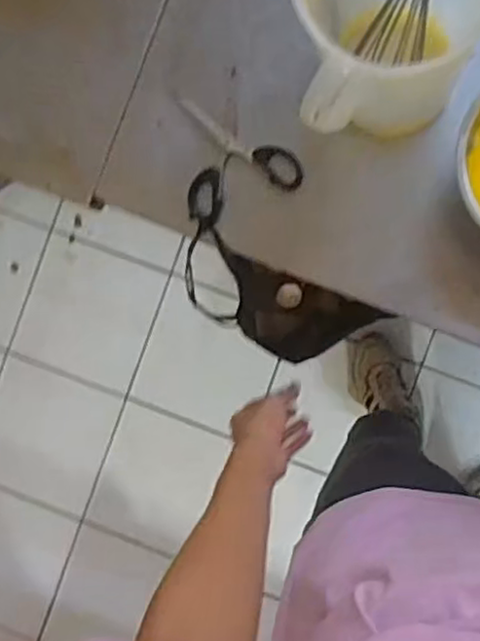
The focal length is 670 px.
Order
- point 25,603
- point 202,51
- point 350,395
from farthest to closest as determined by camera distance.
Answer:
point 25,603 → point 350,395 → point 202,51

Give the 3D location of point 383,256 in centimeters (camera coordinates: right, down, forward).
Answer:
(14.9, -6.6, 67.4)

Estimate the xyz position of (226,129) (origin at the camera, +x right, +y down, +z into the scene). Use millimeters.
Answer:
(-11, -191, 671)

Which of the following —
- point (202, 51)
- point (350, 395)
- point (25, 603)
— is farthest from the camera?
point (25, 603)

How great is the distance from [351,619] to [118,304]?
1282 mm

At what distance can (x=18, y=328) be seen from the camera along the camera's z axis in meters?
1.745

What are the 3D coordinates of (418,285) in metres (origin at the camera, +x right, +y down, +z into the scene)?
(0.184, -0.035, 0.665)

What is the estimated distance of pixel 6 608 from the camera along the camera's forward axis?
1.844 m

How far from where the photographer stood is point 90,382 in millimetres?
1690

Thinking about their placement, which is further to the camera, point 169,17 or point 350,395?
point 350,395

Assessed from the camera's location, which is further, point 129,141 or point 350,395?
point 350,395

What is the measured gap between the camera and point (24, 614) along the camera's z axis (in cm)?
183.1

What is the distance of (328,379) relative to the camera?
1.502 m

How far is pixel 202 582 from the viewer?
0.504 m

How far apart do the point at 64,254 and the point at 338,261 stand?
1.129 meters

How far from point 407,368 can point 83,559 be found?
90.6 centimetres

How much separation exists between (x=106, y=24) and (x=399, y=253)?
380 mm

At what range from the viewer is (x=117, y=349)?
1.663 metres

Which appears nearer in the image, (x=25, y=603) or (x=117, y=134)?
(x=117, y=134)

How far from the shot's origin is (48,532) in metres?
1.814

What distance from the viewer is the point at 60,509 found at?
68.95 inches

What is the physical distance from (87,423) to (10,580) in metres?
0.499

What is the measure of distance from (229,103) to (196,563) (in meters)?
0.432
